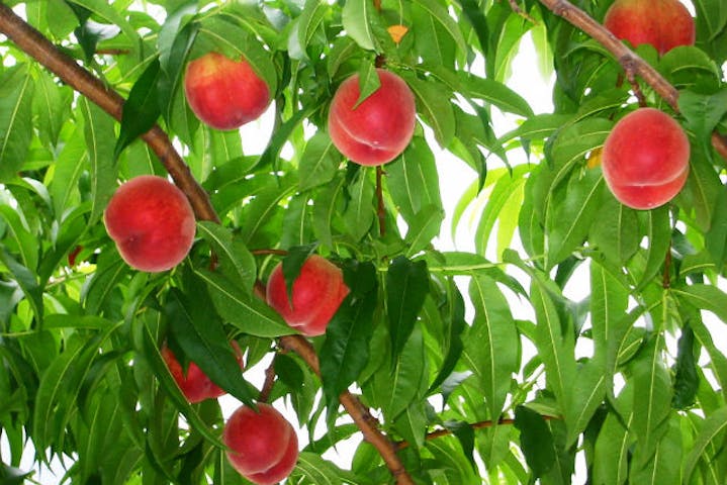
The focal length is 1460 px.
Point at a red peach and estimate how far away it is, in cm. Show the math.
Location: (646, 159)
Endpoints: (639, 208), (653, 108)
Size in pixels = √((653 - 639)² + (208 - 108)²) = 101 px
Physical size ≈ 7.5 cm
Depth = focal length · physical size / size in pixels = 1460 · 7.5 / 101 = 108.4 cm
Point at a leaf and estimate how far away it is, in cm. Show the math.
Location: (349, 332)
Endpoints: (330, 409), (367, 263)
Size in pixels = √((367 - 330)² + (409 - 263)²) = 151 px
Physical size ≈ 11.3 cm
Depth = focal length · physical size / size in pixels = 1460 · 11.3 / 151 = 109.3 cm
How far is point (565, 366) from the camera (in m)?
1.19
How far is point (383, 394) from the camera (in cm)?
117.0
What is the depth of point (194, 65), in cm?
118.8
